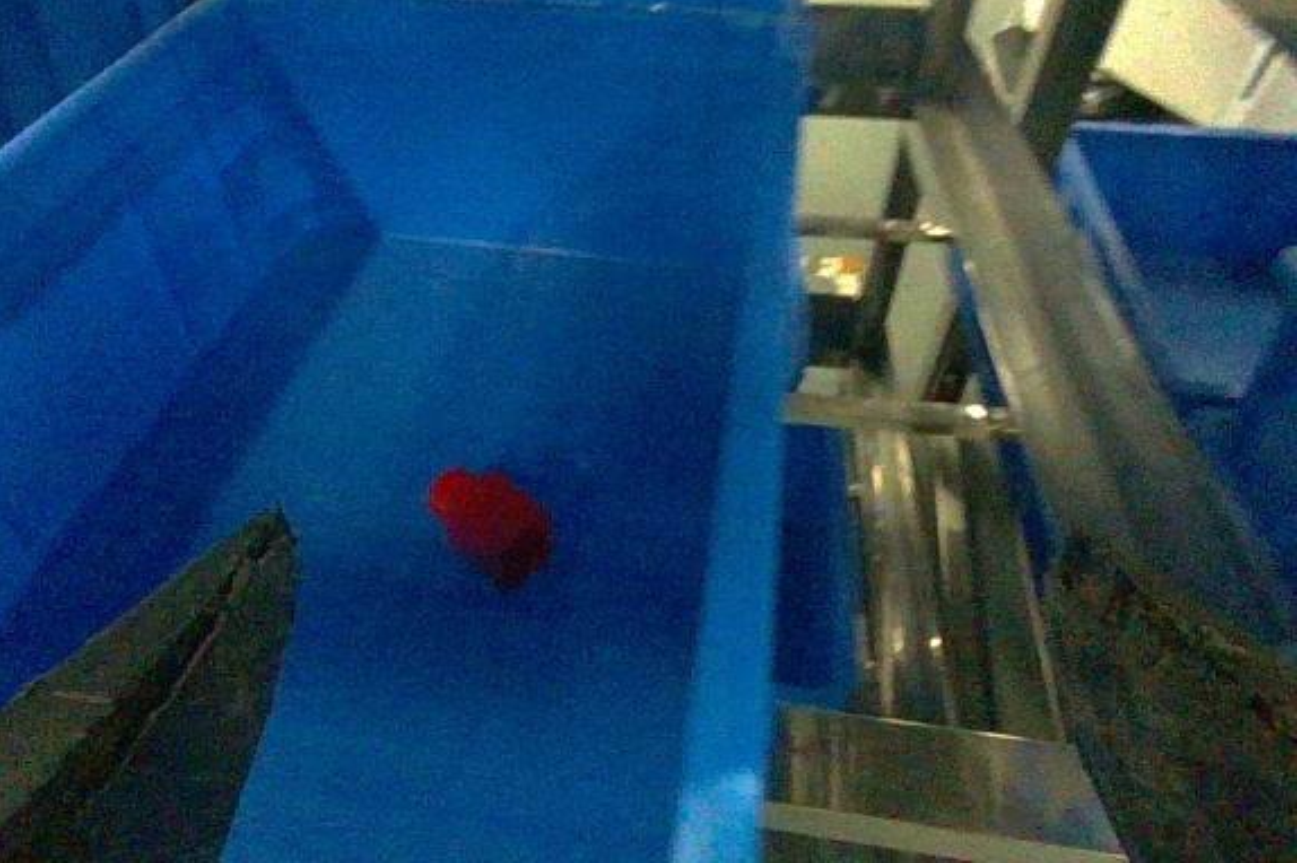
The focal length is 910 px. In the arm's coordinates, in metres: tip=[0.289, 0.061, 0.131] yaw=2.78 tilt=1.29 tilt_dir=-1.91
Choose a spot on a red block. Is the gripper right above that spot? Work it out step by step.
Red block: at (489, 520)
Going straight down, the gripper lands at: (683, 830)
Error right in the image ≈ -0.076 m
Error up in the image ≈ 0.162 m
Image right, in the arm's axes = (cos(yaw), sin(yaw)) = (cos(2.78), sin(2.78)) = (-0.935, 0.354)
Image up, in the arm's axes = (-sin(yaw), cos(yaw)) = (-0.354, -0.935)
Move = error right × image right + error up × image up = -0.076 × (-0.935, 0.354) + 0.162 × (-0.354, -0.935) = (0.014, -0.178) m
Target = tip + move = (0.289, 0.061) + (0.014, -0.178) = (0.303, -0.117) m
Length of the move = √(0.014² + (-0.178)²) = 0.179 m
Lined up (within 0.02 m)? 0.179 ≥ 0.02, so no
